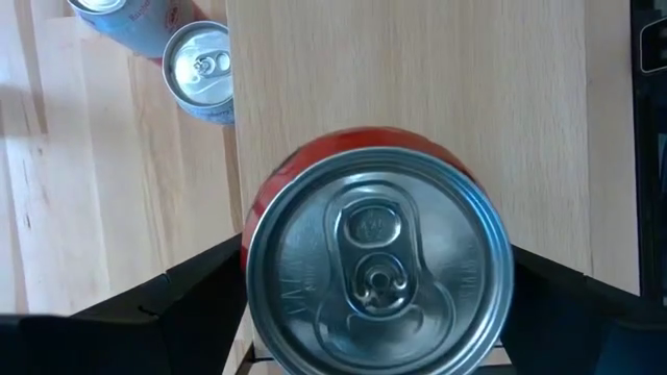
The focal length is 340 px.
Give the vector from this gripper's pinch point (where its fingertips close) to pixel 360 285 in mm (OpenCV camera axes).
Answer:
(-5, 2, -34)

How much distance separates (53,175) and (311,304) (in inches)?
15.28

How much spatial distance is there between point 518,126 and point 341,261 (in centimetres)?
15.7

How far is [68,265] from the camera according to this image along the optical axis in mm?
346

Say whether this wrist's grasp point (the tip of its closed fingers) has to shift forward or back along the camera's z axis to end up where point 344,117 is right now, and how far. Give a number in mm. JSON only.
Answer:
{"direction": "forward", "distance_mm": 77}

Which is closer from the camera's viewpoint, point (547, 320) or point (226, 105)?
point (547, 320)

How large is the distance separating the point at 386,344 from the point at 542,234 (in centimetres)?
15.4

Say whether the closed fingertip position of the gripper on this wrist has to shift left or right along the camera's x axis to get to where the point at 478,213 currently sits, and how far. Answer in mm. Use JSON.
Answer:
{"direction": "right", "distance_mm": 21}

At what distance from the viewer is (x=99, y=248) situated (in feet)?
1.131

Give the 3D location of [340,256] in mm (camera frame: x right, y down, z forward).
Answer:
(1, 15, 76)

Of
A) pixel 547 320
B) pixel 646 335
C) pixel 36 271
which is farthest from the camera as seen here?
pixel 36 271

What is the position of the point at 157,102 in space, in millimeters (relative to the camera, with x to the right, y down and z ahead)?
(-178, -88, 335)

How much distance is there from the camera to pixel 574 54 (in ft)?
0.600

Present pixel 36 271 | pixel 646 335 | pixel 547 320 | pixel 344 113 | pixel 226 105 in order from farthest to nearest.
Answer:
pixel 36 271
pixel 226 105
pixel 344 113
pixel 547 320
pixel 646 335

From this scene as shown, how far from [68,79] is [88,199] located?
12.1cm

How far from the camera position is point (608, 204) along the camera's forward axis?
0.333 m

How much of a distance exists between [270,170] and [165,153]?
20.3 cm

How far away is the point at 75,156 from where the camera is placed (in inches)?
13.35

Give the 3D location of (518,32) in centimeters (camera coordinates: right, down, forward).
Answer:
(10.0, -8.6, 18.3)

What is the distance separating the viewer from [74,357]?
0.134 ft

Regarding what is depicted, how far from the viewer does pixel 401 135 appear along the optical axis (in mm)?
74

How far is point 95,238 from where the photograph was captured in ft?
1.129

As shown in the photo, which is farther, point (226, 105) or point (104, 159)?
point (104, 159)

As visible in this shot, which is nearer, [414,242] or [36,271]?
[414,242]

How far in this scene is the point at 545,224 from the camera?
7.43 inches

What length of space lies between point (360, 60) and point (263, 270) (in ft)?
0.470

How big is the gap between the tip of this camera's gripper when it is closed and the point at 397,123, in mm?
98
